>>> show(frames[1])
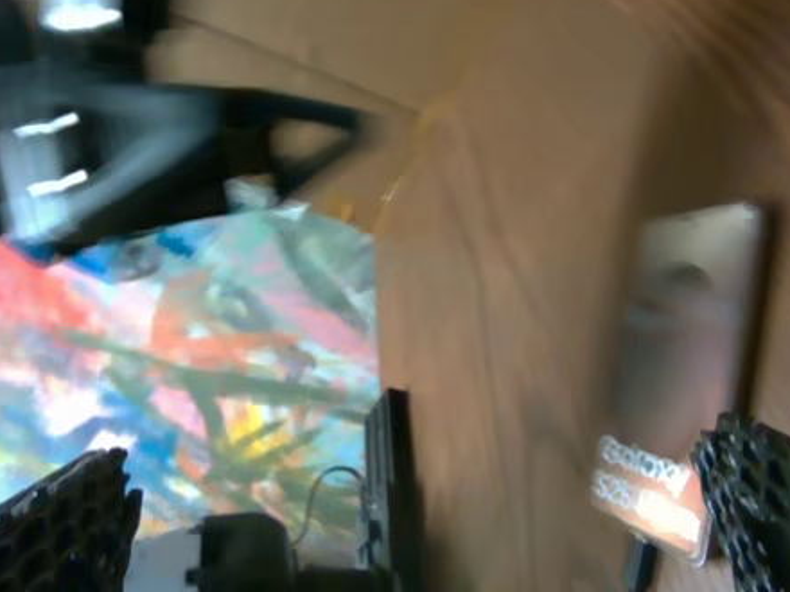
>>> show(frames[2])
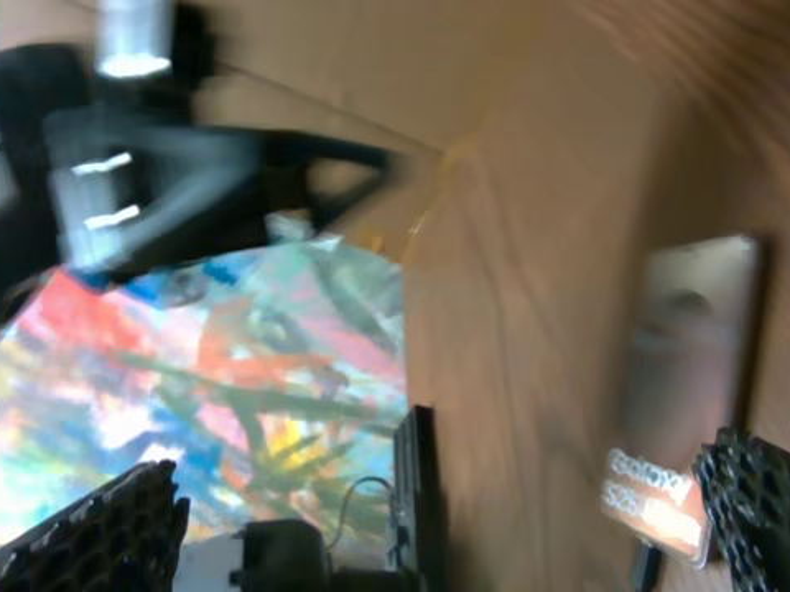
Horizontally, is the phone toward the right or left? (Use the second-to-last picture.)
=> right
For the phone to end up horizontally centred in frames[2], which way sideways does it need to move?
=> left
